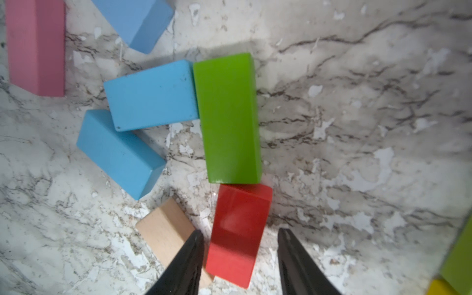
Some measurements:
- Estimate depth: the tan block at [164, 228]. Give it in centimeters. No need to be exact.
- The tan block at [164, 228] sits about 11cm away.
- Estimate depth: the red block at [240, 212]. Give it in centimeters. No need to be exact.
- The red block at [240, 212] sits about 9cm away.
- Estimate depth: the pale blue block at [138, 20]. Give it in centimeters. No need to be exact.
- The pale blue block at [138, 20] sits about 8cm away.
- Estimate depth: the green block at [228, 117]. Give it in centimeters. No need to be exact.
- The green block at [228, 117] sits about 8cm away.
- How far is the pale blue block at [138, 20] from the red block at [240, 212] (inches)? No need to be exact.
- About 4in apart.
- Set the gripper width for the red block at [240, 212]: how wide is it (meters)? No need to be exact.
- About 0.03m.
